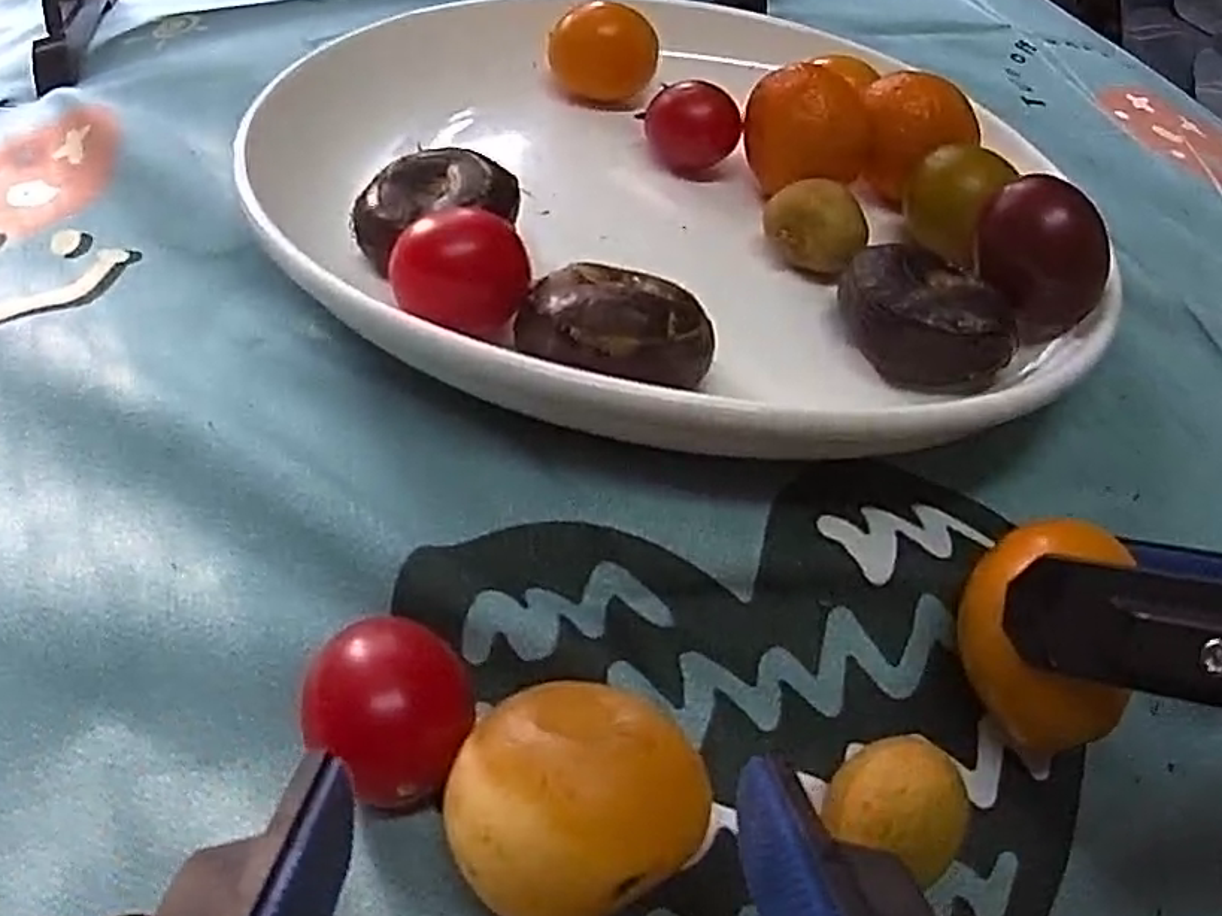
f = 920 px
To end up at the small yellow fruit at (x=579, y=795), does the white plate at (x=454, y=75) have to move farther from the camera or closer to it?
Closer
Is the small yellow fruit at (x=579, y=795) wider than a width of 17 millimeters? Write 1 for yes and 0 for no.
1
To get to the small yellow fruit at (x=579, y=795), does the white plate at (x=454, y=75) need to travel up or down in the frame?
Down
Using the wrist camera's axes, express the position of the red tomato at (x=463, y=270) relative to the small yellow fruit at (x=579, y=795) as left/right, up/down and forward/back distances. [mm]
Left by 22 millimeters, up by 92 millimeters, forward by 69 millimeters
